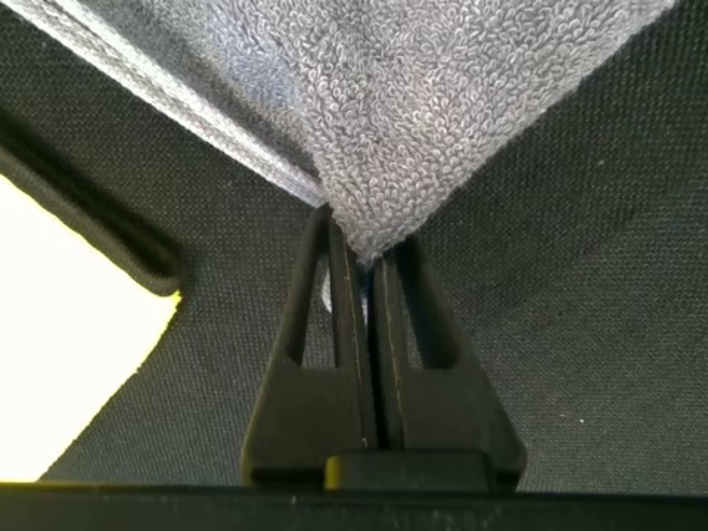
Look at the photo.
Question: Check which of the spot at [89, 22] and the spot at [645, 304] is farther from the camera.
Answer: Ranking the spot at [89, 22] and the spot at [645, 304] by depth, the farther comes out as the spot at [645, 304].

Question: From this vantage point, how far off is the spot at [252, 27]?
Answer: From the look of it, the spot at [252, 27] is 10.9 cm from the camera.

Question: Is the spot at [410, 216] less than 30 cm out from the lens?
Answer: Yes

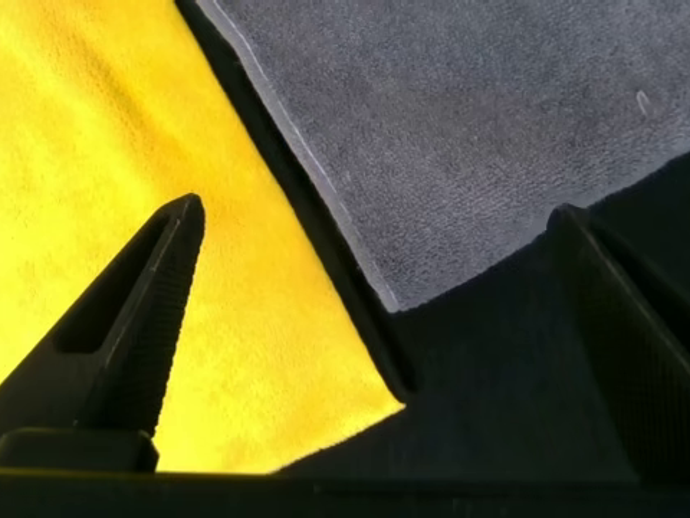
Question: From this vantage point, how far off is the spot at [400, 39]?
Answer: From the look of it, the spot at [400, 39] is 16.8 cm from the camera.

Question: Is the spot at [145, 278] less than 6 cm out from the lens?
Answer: No

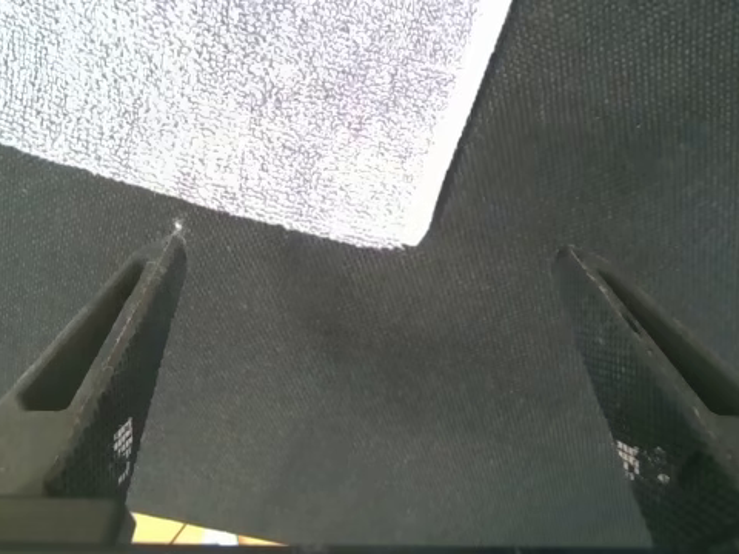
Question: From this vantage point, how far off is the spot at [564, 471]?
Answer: From the look of it, the spot at [564, 471] is 23.4 cm from the camera.

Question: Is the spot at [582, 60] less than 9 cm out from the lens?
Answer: No

